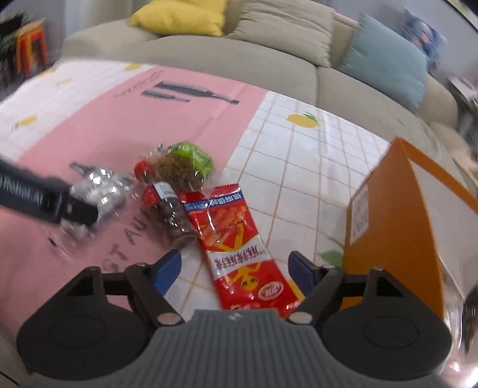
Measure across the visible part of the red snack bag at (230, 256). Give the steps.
Actual span: about 4.9 cm
Endpoints: (210, 267), (261, 240)
Span in pixels = sqrt((261 - 210)^2 + (267 - 240)^2) = 58 px
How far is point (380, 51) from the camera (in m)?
0.699
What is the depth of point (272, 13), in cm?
72.2
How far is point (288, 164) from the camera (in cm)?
29.1
